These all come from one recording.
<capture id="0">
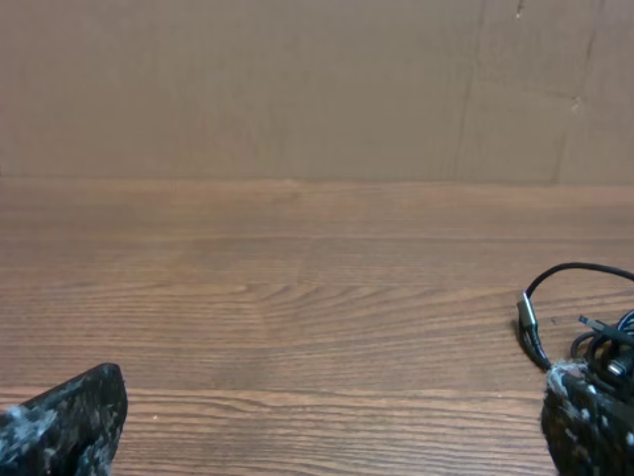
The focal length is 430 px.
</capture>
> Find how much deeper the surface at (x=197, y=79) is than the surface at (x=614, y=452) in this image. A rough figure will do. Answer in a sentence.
The range offset of the surface at (x=197, y=79) beyond the surface at (x=614, y=452) is 500 mm.
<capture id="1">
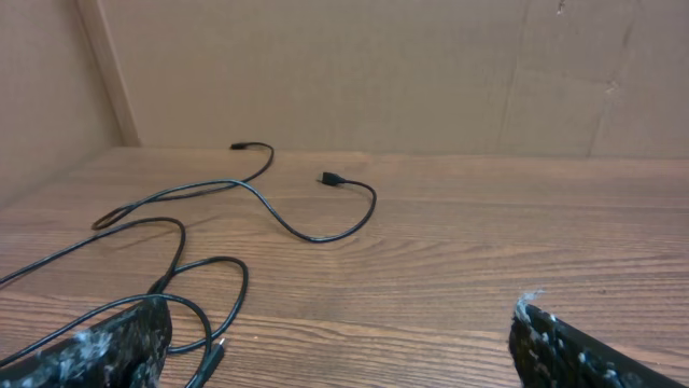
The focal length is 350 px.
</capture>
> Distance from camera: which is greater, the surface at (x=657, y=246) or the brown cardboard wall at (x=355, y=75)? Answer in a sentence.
Of the pair the surface at (x=657, y=246) and the brown cardboard wall at (x=355, y=75), the one farther out is the brown cardboard wall at (x=355, y=75).
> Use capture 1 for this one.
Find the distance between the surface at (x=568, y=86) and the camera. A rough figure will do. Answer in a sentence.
Looking through the camera, the surface at (x=568, y=86) is about 532 mm away.
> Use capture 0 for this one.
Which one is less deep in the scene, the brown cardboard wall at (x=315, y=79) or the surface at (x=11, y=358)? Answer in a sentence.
Between the brown cardboard wall at (x=315, y=79) and the surface at (x=11, y=358), the one closer to the camera is the surface at (x=11, y=358).
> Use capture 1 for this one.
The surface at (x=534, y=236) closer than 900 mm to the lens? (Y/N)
Y
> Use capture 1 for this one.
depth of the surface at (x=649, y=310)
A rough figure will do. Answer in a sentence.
Measured from the camera, the surface at (x=649, y=310) is 300 mm away.
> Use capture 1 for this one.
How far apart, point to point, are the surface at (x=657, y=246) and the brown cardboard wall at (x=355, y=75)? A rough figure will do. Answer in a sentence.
The vector from the surface at (x=657, y=246) to the brown cardboard wall at (x=355, y=75) has a length of 452 mm.
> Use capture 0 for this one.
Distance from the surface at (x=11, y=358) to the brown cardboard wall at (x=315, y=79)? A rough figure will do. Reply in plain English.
Straight-line distance, the brown cardboard wall at (x=315, y=79) to the surface at (x=11, y=358): 436 mm.
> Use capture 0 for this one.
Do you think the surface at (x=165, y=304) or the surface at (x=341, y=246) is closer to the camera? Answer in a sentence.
From the camera's viewpoint, the closer of the surface at (x=165, y=304) and the surface at (x=341, y=246) is the surface at (x=165, y=304).
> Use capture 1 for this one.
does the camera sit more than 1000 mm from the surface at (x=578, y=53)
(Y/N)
N
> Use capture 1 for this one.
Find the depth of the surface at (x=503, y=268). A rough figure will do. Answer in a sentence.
The surface at (x=503, y=268) appears at a camera distance of 354 mm.
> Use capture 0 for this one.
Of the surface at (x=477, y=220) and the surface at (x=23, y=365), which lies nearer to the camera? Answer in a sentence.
Of the surface at (x=477, y=220) and the surface at (x=23, y=365), the shallower in depth is the surface at (x=23, y=365).
